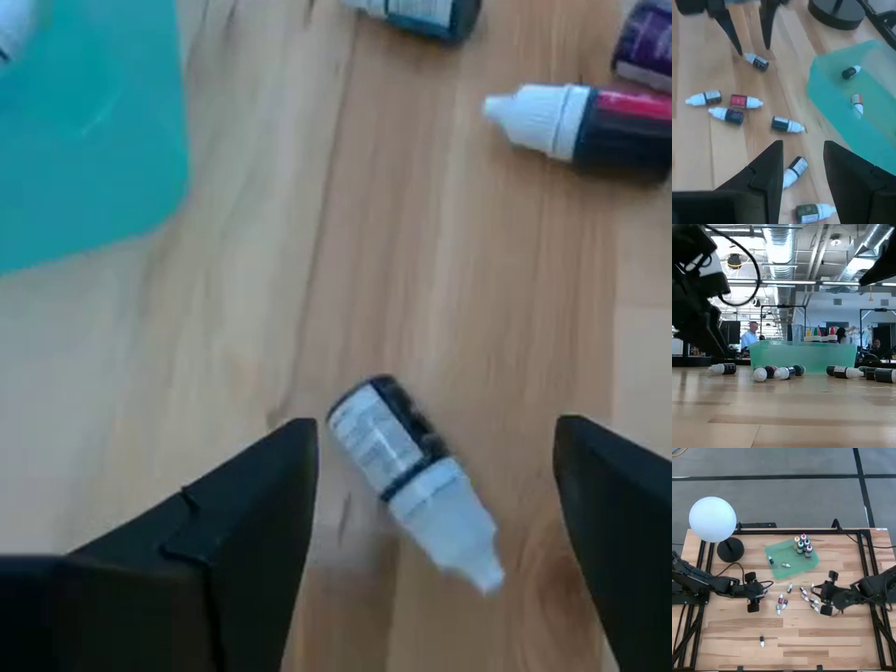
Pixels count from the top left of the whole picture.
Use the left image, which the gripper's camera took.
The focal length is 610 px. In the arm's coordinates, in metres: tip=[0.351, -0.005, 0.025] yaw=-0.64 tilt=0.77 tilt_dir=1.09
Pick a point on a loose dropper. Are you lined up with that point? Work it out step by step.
Loose dropper: at (411, 476)
Where the gripper would land if it went straight down: (445, 463)
Offset right in the image: about -0.007 m
Offset up in the image: about -0.003 m
Image right, in the arm's axes = (cos(yaw), sin(yaw)) = (cos(-0.64), sin(-0.64)) = (0.802, -0.597)
Image up, in the arm's axes = (-sin(yaw), cos(yaw)) = (0.597, 0.802)
Move = offset right * image right + offset up * image up = -0.007 * (0.802, -0.597) + (-0.003) * (0.597, 0.802) = (-0.007, 0.002) m
New position = tip + move = (0.351, -0.005) + (-0.007, 0.002) = (0.344, -0.003) m
Length of the move = sqrt((-0.007)^2 + 0.002^2) = 0.007 m
Lined up (within 0.02 m)? 0.007 < 0.02, so yes
